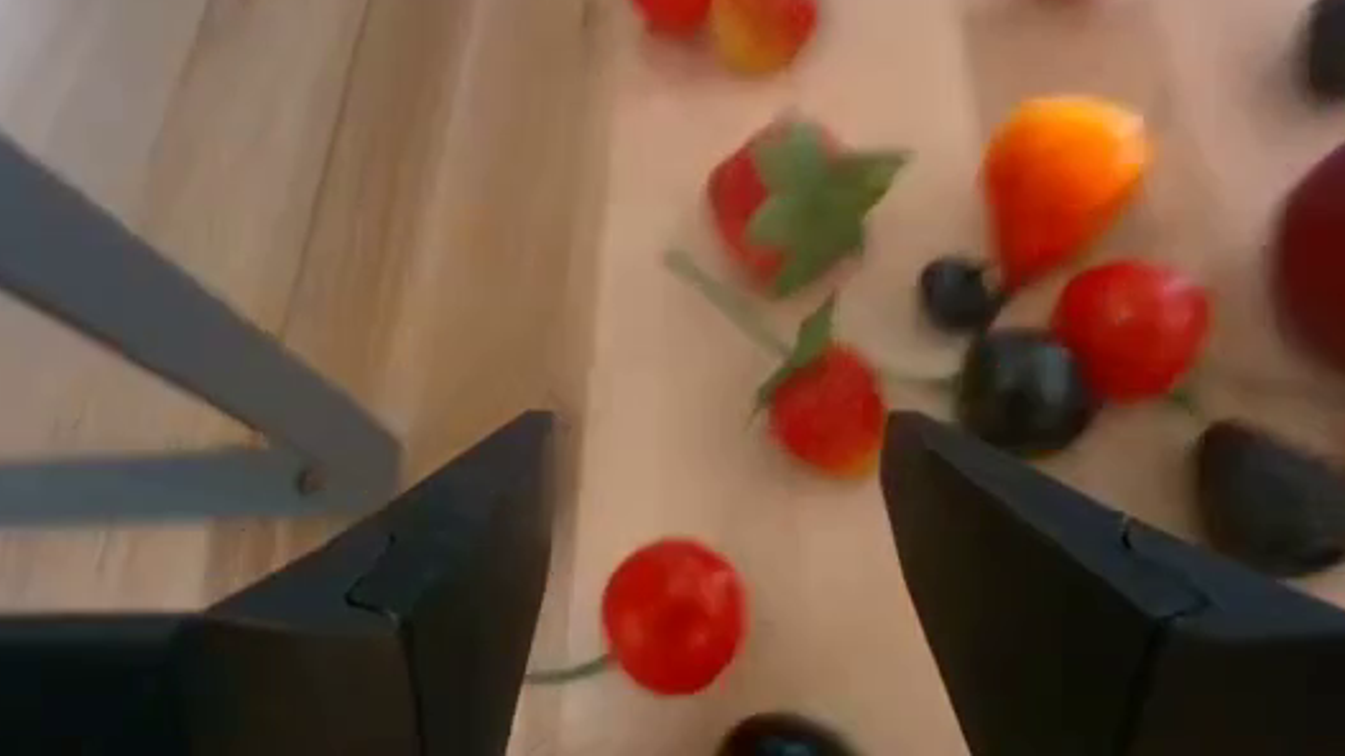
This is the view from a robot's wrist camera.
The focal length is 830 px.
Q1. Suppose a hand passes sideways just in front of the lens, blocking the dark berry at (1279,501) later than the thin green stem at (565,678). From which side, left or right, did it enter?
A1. left

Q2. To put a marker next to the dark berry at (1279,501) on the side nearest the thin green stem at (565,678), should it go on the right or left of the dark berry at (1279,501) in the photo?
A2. left

